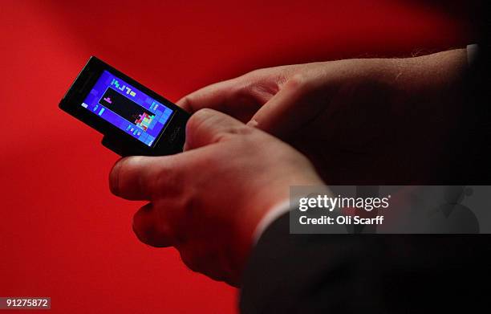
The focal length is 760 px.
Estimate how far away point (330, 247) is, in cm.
33.5
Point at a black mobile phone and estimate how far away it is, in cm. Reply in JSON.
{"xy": [125, 112], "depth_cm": 46.5}
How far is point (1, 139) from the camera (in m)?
0.560
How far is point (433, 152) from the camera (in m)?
0.490
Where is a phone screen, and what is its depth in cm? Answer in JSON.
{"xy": [127, 108], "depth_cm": 46.7}
